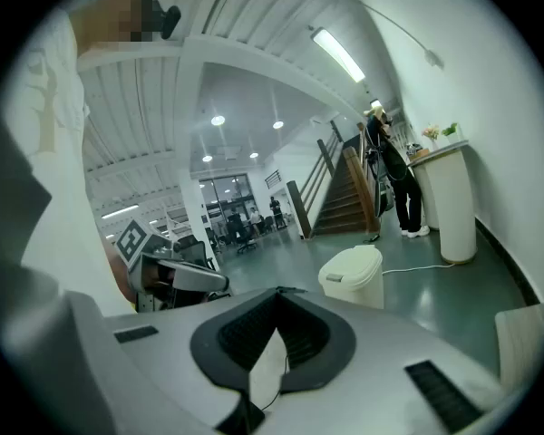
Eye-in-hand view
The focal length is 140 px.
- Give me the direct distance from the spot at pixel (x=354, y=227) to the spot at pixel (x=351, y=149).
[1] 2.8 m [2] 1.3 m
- [2] 1.3 m
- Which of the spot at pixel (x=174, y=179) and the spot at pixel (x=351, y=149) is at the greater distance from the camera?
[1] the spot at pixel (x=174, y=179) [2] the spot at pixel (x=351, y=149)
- [1] the spot at pixel (x=174, y=179)
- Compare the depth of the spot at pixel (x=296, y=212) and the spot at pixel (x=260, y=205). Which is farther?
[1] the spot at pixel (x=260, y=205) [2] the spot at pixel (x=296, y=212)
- [1] the spot at pixel (x=260, y=205)
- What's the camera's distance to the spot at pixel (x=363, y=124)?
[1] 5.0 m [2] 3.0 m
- [2] 3.0 m
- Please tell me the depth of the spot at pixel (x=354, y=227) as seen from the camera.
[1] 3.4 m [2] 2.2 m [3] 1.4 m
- [2] 2.2 m
